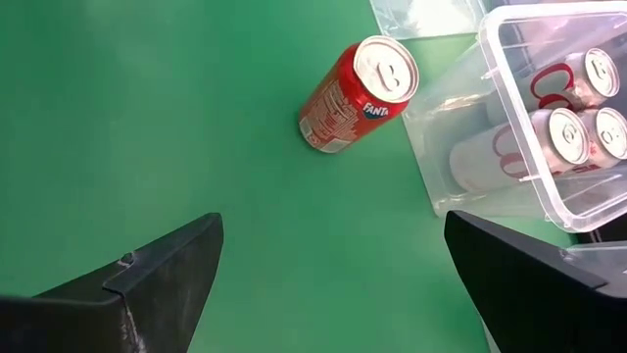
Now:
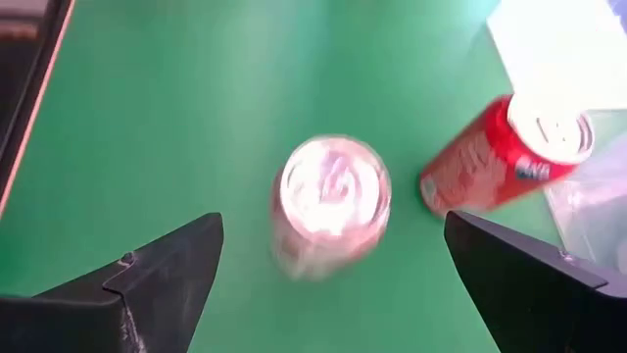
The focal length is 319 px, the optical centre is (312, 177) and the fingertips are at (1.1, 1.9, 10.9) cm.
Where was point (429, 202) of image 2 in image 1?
[308, 140]
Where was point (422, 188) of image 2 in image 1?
[301, 129]
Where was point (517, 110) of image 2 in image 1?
[361, 59]
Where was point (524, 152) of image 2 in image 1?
[368, 97]
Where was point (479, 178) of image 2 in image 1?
[340, 120]
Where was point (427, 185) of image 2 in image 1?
[304, 126]
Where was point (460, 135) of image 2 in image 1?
[324, 81]
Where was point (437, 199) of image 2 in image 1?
[313, 137]
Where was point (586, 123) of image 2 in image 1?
[414, 63]
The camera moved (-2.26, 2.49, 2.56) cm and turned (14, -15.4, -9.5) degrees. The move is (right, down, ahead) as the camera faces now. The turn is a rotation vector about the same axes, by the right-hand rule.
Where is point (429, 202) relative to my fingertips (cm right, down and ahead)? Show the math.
Match in image 1: (308, 140)
Lens distortion: small
Without the rotation = (308, 140) rotated by (-14, 15.4, 9.5) degrees = (396, 226)
Parallax in x = 396 − 429 = -33 px
Pixels from centre = 396 − 312 = 84 px
Depth = (focal length × move right − pixels from centre × move ahead) / parallax = (319 × (-2.26) − 84 × 2.56) / (-33) = (-720.94 − 215.04) / (-33) = -935.98 / (-33) = 28.4 cm
Right of the camera = (x − centre x) × depth / focal length = (429 − 312) × 28.4 / 319 = 10.4 cm
Down from the camera = (y − centre y) × depth / focal length = (202 − 177) × 28.4 / 319 = 2.2 cm
Offset = (right, down, depth) − fingertips = (10.4, 2.2, 28.4) − (1.1, 1.9, 10.9) = (9.3, 0.3, 17.5) cm
If I closed now, would that point be between the fingertips? no
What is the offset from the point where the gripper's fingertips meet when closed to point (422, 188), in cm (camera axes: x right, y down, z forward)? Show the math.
Match in image 1: (301, 129)
Lens distortion: small
Without the rotation = (301, 129) rotated by (-14, 15.4, 9.5) degrees = (390, 213)
Parallax in x = 390 − 422 = -32 px
Pixels from centre = 390 − 312 = 78 px
Depth = (focal length × move right − pixels from centre × move ahead) / parallax = (319 × (-2.26) − 78 × 2.56) / (-32) = (-720.94 − 199.68) / (-32) = -920.62 / (-32) = 28.8 cm
Right of the camera = (x − centre x) × depth / focal length = (422 − 312) × 28.8 / 319 = 9.9 cm
Down from the camera = (y − centre y) × depth / focal length = (188 − 177) × 28.8 / 319 = 1.0 cm
Offset = (right, down, depth) − fingertips = (9.9, 1.0, 28.8) − (1.1, 1.9, 10.9) = (8.8, -0.9, 17.9) cm
If I closed now, would that point be between the fingertips? no
